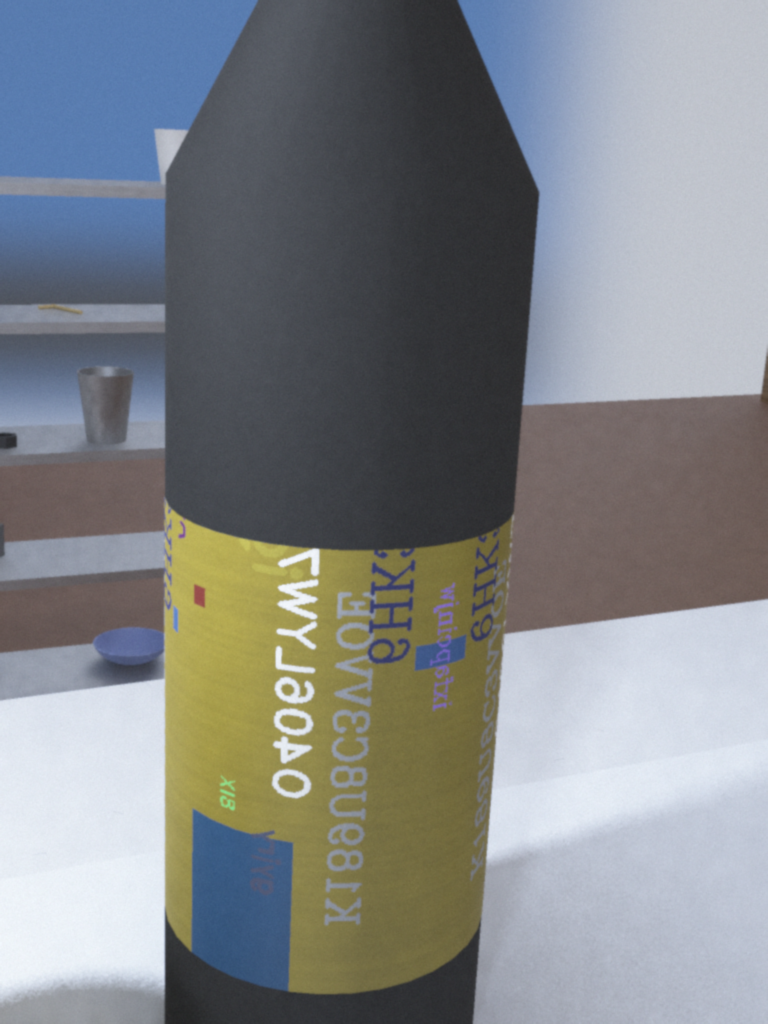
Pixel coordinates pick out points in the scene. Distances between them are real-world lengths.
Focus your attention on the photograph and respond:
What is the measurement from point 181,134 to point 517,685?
4.912ft

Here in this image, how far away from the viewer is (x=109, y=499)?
3779 millimetres

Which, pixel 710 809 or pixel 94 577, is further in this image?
pixel 94 577

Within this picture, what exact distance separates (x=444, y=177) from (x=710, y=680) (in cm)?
40.8

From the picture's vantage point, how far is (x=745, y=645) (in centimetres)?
66.6

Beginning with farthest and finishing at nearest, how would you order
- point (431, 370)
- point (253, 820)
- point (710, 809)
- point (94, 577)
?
point (94, 577) → point (710, 809) → point (253, 820) → point (431, 370)

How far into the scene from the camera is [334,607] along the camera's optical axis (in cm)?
28.8

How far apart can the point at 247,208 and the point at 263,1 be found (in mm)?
51

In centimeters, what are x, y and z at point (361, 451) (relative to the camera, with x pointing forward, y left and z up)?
(27.9, 0.5, 1.3)

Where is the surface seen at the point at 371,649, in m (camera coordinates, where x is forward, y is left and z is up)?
(0.292, 0.003, -0.031)

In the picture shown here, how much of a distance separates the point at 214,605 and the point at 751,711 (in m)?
0.36

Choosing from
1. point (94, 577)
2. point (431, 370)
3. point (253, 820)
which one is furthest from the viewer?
point (94, 577)

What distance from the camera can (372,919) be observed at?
0.31m

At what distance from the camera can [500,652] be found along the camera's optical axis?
12.83 inches

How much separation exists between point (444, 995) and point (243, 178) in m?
0.21

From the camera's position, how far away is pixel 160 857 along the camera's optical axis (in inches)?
17.55

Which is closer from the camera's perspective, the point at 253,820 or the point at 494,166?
the point at 494,166

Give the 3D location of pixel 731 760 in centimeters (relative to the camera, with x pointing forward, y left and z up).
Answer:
(53.8, -14.5, -10.4)

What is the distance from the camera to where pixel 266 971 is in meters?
0.32

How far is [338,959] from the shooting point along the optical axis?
315 mm

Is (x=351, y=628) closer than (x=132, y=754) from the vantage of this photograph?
Yes

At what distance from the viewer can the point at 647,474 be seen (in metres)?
4.38

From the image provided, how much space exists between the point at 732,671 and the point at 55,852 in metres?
0.34
